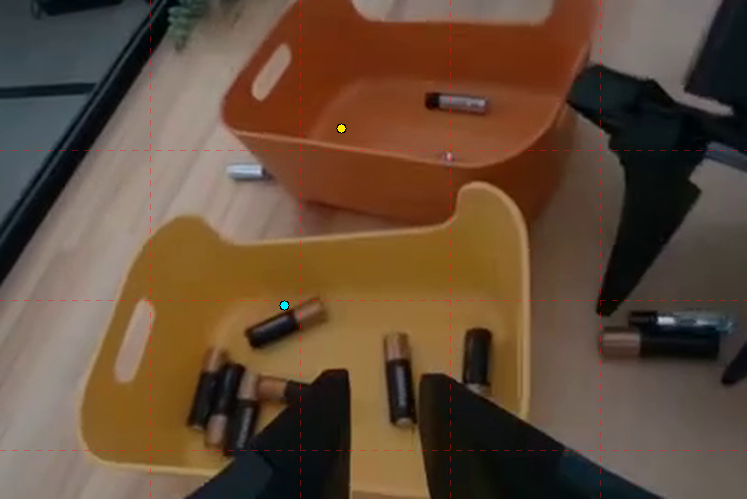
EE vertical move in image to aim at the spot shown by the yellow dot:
Up.
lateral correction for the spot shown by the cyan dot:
Left.
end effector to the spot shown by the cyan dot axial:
0.244 metres.
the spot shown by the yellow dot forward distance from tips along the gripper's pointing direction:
0.358 metres.
